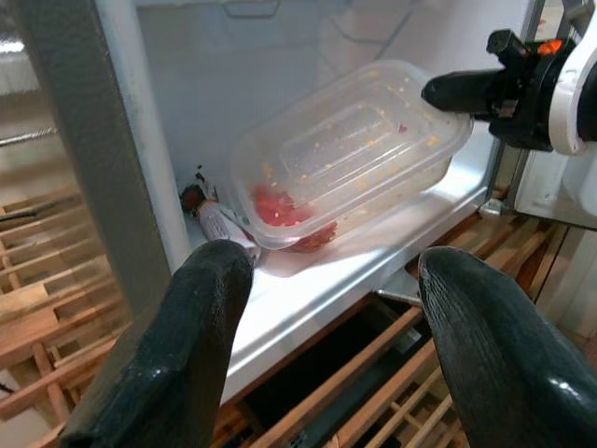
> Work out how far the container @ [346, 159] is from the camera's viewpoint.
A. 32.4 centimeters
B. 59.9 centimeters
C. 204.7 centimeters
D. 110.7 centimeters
A
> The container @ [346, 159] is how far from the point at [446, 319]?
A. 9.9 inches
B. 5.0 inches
A
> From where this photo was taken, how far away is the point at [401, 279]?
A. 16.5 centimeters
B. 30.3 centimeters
B
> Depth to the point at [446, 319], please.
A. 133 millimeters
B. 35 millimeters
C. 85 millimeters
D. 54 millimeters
C
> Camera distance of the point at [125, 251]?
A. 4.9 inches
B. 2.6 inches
A
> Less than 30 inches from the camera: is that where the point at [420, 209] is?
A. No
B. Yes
B
